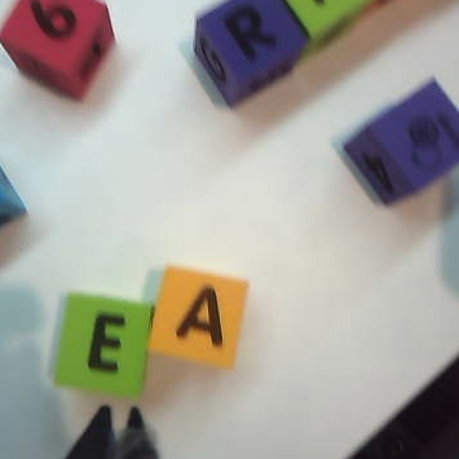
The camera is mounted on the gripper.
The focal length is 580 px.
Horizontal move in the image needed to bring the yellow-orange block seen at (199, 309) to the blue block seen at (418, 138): right.
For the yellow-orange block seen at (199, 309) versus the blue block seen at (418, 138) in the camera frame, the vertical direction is down.
